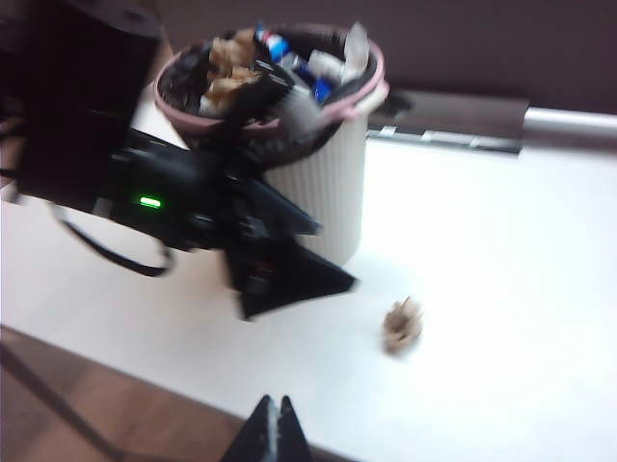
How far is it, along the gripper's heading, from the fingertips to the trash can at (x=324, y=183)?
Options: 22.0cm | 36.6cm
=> 36.6cm
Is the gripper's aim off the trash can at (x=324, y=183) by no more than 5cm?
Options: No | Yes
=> No
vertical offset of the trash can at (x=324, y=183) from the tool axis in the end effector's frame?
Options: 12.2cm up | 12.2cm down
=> 12.2cm down
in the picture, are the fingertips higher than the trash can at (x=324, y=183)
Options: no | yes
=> no
